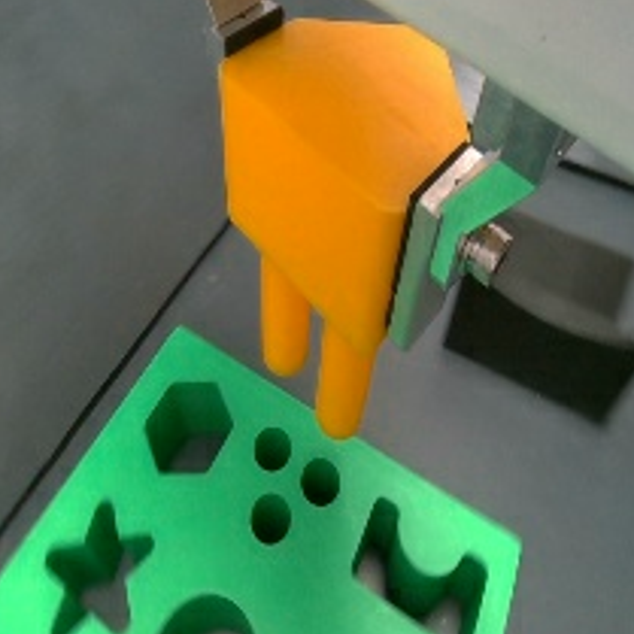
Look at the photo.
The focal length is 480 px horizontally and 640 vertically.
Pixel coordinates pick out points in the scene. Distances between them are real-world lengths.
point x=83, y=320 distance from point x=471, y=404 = 11.3in
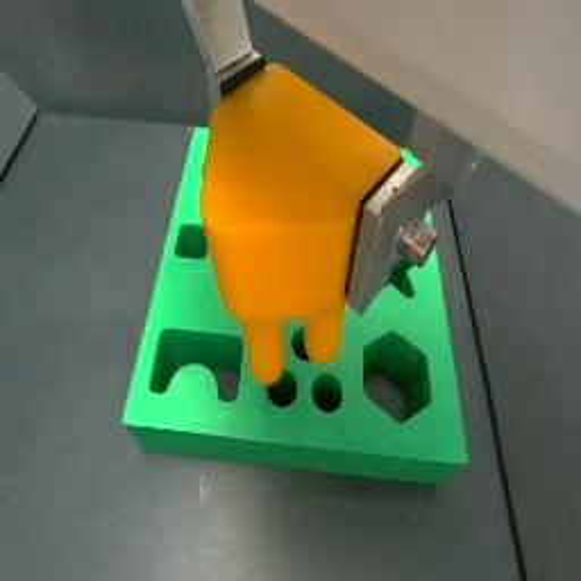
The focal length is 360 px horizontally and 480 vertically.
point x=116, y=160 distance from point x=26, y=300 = 5.9in
